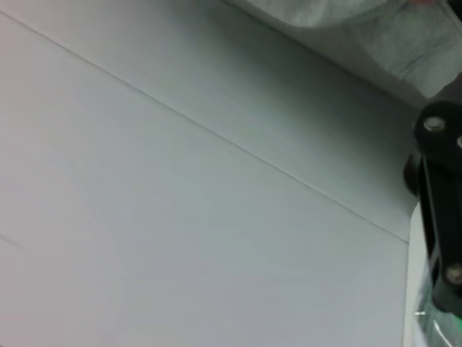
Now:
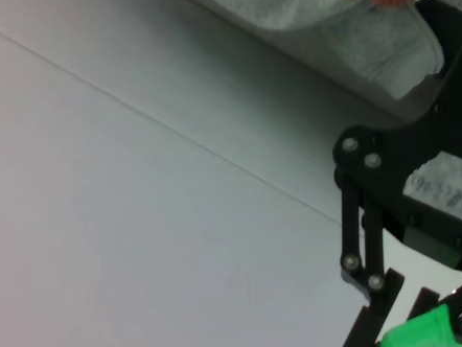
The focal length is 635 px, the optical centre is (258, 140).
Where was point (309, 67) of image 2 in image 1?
[338, 65]
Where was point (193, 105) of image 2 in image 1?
[222, 102]
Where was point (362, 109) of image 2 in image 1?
[391, 107]
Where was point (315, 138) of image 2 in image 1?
[343, 137]
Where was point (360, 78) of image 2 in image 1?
[389, 77]
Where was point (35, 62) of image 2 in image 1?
[66, 59]
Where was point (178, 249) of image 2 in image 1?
[206, 247]
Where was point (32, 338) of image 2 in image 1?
[63, 333]
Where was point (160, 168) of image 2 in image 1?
[188, 166]
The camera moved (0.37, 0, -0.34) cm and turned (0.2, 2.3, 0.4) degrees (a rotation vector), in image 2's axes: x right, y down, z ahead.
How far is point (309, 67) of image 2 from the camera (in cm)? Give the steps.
In image 1: (338, 65)
Lens distortion: small
Without the rotation = (338, 65) rotated by (-0.2, -2.3, -0.4) degrees = (312, 67)
Shift in x = 312 - 309 = 3 px, too small to triangulate
Estimated depth ≈ 113.1 cm
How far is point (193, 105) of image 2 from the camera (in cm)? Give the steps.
In image 1: (222, 102)
Lens distortion: small
Without the rotation = (222, 102) rotated by (-0.2, -2.3, -0.4) degrees = (196, 104)
Shift in x = 196 - 193 = 3 px, too small to triangulate
Estimated depth ≈ 86.7 cm
